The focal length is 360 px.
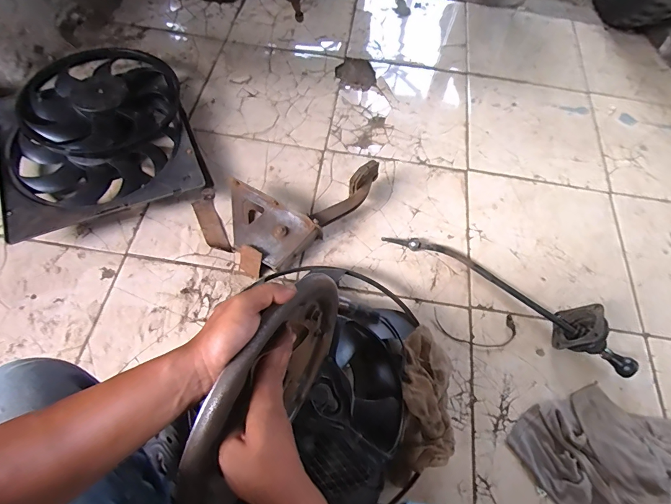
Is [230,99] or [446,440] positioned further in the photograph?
[230,99]

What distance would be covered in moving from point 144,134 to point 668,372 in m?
1.293

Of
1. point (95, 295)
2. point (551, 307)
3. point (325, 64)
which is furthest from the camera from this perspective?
point (325, 64)

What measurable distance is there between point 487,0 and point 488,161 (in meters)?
0.724

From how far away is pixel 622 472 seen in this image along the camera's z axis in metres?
0.660

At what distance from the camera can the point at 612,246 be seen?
0.901m

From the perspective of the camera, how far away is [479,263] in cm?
87.2

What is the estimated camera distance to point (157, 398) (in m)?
0.299

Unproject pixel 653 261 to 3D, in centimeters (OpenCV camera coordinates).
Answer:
(78.7, 2.4, 89.5)

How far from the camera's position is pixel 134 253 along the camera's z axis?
0.801 metres

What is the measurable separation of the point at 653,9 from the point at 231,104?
4.063 feet

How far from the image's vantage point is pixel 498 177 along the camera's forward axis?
98.7 cm

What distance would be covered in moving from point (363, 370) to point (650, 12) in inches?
51.37

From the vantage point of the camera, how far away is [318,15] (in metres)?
1.195

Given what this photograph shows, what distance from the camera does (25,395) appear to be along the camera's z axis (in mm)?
309

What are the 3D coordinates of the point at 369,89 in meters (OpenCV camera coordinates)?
(0.103, -0.493, 1.101)

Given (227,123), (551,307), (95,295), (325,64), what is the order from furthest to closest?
(325,64) → (227,123) → (551,307) → (95,295)

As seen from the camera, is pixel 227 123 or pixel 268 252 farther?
pixel 227 123

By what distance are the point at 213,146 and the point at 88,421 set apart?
0.815 metres

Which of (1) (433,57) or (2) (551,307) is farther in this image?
(1) (433,57)

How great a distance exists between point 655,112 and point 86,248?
1609mm

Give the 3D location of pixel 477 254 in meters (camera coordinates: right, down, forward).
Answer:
(0.348, 0.007, 0.884)

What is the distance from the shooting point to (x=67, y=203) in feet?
2.574
